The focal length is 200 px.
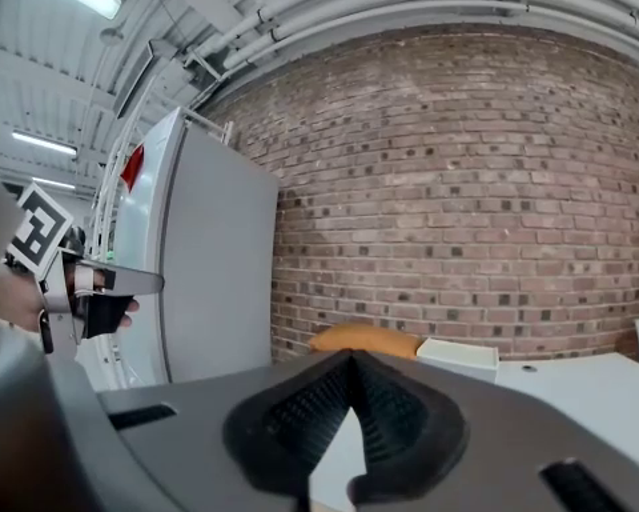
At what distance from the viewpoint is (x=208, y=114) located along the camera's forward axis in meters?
1.660

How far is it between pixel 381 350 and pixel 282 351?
23.37 inches

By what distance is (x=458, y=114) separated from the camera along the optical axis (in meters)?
0.637

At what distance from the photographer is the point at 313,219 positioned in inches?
37.18

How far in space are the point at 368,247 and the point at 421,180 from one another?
0.352 meters

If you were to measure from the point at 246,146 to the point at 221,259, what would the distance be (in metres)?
0.930

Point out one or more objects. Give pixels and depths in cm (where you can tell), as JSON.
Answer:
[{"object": "box", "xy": [458, 358], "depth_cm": 47.7}, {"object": "table", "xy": [593, 395]}, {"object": "cushion", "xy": [365, 339], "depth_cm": 63.1}]

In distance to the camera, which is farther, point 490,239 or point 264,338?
point 264,338

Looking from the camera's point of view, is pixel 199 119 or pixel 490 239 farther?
pixel 199 119

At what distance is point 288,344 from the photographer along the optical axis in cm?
98.1

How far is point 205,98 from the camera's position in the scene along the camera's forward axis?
4.955 ft

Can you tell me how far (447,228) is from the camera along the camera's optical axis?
658 mm

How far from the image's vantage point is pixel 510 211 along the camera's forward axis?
539 millimetres

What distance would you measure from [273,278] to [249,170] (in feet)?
1.729

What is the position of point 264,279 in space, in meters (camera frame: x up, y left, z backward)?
(-0.105, 0.252, -0.919)

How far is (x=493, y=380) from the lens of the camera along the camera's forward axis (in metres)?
0.375

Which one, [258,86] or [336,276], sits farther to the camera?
[258,86]

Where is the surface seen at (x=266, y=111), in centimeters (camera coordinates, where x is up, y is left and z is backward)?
(97.0, 38.8, -120.4)
